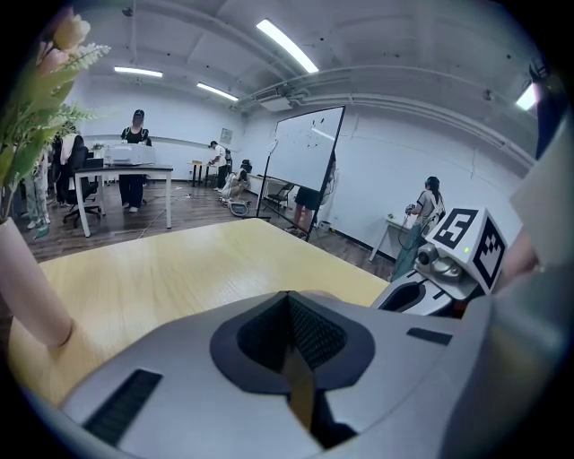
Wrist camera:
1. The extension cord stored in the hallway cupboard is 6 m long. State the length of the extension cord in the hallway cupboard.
The extension cord in the hallway cupboard is 6 m long.
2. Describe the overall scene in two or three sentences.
A gripper is held over a light wooden table in a large white room with a dark floor and ceiling strip lights. Several people are standing or working at desks in the background. A second gripper-like device with a black-and-white marker cube is at the right.
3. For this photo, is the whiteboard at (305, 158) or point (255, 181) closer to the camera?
The whiteboard at (305, 158)
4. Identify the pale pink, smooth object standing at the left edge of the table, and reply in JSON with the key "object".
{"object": "vase"}
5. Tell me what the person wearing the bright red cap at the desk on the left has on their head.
The cap worn by the person at the desk on the left is black, not bright red.
